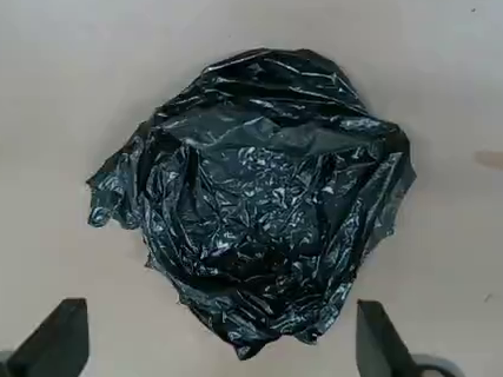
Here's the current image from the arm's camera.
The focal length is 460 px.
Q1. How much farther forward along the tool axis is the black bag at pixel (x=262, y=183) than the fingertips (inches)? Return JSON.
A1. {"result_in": 17.4}

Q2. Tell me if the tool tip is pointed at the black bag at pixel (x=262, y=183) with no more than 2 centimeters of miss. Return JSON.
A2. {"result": false}

